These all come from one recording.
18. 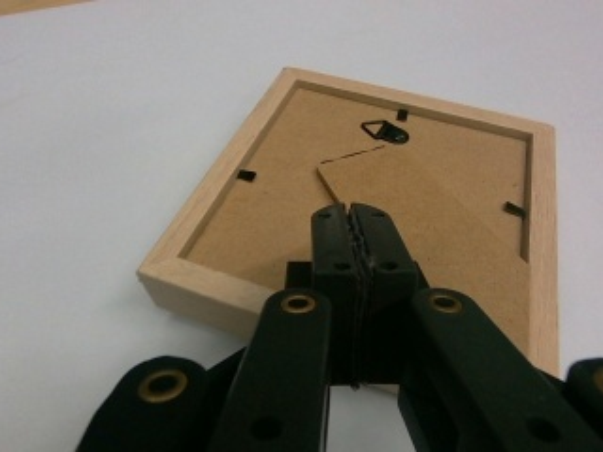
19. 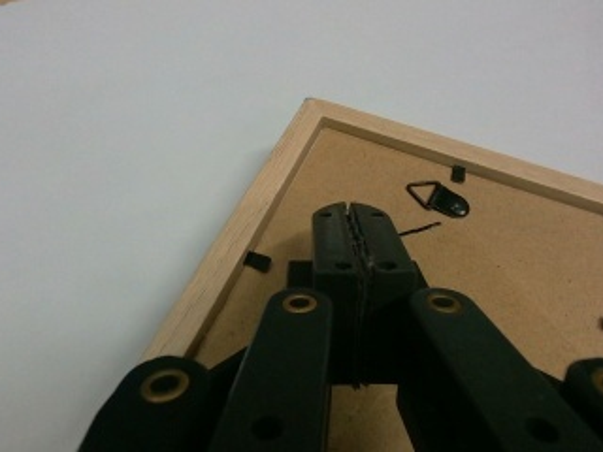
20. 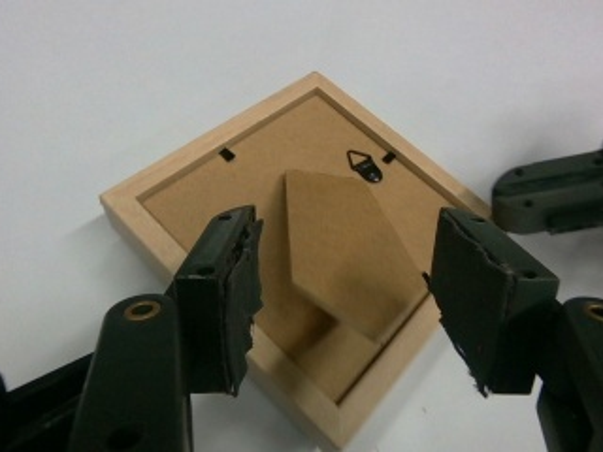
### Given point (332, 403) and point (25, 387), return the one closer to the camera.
point (25, 387)

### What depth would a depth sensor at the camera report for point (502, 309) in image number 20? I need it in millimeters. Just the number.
74

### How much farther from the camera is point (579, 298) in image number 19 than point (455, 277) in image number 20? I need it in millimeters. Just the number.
20

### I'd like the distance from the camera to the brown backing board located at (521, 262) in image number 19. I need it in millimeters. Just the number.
121

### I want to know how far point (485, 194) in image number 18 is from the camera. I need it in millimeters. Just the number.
152

